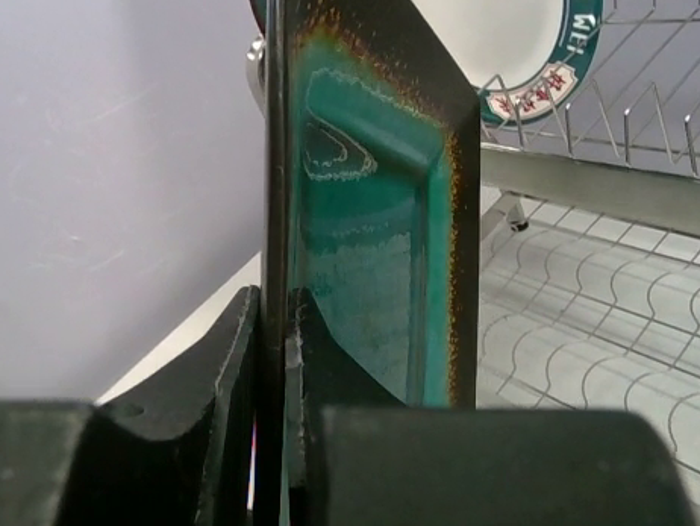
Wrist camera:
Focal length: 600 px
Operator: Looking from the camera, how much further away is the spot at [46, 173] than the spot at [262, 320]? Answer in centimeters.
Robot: 68
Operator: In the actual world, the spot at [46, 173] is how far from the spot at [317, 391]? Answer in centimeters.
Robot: 84
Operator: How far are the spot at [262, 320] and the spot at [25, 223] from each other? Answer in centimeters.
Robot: 81
